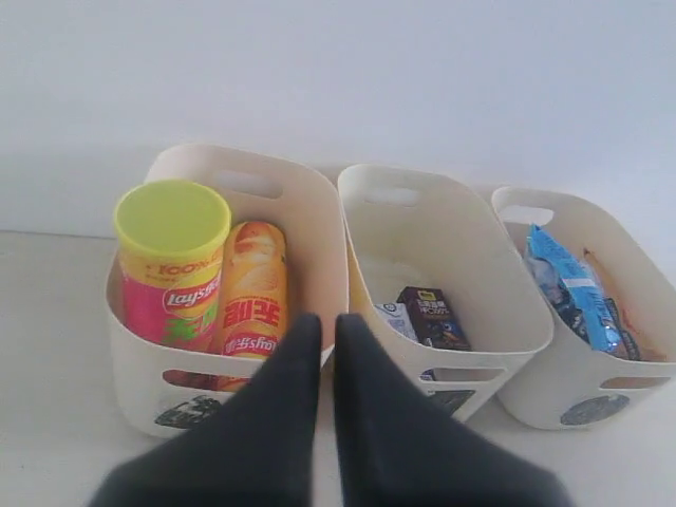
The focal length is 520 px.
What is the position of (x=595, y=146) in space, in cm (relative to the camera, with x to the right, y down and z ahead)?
(30.4, -9.8, 61.4)

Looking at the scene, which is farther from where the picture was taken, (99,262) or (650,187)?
(650,187)

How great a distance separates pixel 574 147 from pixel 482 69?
173mm

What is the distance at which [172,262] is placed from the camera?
0.326 meters

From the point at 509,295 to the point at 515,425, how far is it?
15.7 cm

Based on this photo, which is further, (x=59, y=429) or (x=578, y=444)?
(x=578, y=444)

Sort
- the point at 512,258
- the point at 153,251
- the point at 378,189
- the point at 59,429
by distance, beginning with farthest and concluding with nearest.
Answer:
the point at 378,189, the point at 512,258, the point at 59,429, the point at 153,251

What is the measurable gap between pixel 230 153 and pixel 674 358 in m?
0.491

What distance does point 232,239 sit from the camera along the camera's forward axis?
22.14 inches

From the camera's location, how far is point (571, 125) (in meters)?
0.588

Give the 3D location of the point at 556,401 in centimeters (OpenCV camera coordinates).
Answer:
(21.1, 16.4, 50.2)

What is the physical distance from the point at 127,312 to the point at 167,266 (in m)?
0.071

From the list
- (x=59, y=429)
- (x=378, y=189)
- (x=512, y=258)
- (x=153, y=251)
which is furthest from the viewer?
(x=378, y=189)

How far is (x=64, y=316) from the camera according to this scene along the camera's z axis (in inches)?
20.62

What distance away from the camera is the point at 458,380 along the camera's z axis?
18.31 inches

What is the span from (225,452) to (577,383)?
1.607 ft

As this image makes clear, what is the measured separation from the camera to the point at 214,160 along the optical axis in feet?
1.792

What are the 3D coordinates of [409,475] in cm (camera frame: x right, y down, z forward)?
(0.7, 2.5, 5.3)

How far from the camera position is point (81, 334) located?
1.684 feet

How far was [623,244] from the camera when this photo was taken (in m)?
0.614

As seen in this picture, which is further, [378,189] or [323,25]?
[378,189]

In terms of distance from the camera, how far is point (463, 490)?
4.9 cm

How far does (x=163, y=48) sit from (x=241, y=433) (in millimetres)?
461
